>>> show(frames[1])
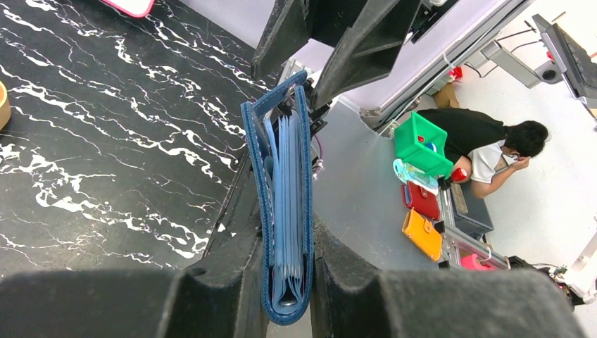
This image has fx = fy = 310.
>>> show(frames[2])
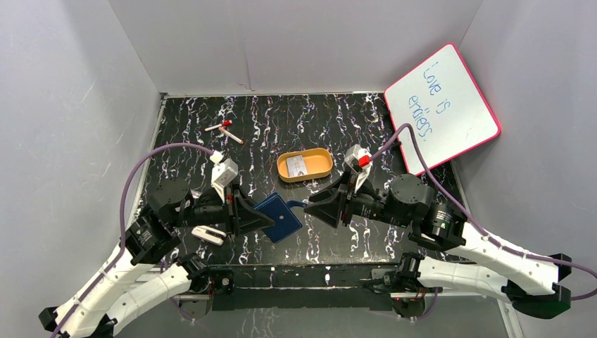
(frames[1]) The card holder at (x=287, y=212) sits 98 mm from the camera.
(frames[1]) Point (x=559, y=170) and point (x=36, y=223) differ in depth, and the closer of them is point (x=36, y=223).
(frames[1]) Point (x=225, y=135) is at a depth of 566 mm.
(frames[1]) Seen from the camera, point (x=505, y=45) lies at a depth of 690 mm.
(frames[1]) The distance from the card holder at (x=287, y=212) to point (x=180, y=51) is 617 mm.
